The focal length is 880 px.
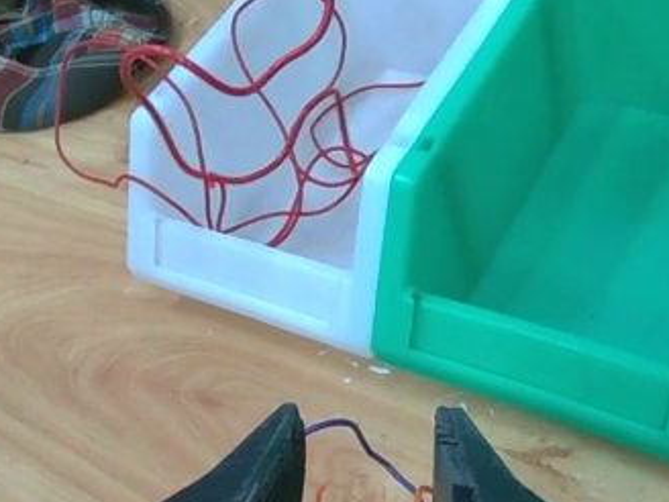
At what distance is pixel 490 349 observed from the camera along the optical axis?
285mm

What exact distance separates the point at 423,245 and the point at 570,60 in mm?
127

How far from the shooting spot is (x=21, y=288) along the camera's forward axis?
0.431m

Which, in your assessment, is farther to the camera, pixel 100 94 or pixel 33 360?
pixel 100 94

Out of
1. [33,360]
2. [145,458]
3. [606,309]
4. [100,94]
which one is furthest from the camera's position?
[100,94]

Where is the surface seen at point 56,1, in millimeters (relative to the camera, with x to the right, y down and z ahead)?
(-160, -144, 535)

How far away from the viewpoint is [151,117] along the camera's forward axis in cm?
35.5

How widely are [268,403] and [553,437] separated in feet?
0.370

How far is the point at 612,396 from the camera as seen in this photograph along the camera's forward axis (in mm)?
263

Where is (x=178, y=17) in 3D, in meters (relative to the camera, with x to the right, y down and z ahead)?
(-0.092, -0.138, 0.545)

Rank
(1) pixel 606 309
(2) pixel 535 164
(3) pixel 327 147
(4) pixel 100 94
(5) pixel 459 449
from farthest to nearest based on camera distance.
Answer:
1. (4) pixel 100 94
2. (3) pixel 327 147
3. (2) pixel 535 164
4. (1) pixel 606 309
5. (5) pixel 459 449

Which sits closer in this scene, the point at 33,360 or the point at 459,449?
the point at 459,449

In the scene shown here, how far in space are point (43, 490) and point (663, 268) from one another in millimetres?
258

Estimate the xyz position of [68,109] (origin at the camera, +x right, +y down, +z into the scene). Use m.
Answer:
(-0.145, -0.077, 0.504)

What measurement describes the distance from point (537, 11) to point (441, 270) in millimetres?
106

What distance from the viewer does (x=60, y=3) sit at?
530mm

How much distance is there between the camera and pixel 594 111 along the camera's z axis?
1.280 ft

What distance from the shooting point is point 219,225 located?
378 millimetres

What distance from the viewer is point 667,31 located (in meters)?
0.348

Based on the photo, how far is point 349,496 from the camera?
31.0cm

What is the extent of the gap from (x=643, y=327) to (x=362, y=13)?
0.203m

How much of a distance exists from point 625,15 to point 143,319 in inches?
9.49

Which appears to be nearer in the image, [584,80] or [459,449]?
[459,449]
